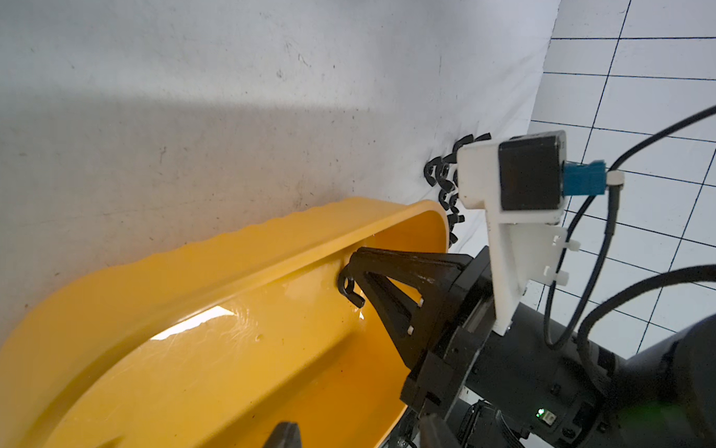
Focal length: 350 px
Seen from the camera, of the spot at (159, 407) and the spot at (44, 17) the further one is the spot at (159, 407).
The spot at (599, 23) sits 58.9 cm from the camera.
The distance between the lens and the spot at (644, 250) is 59.8 cm.
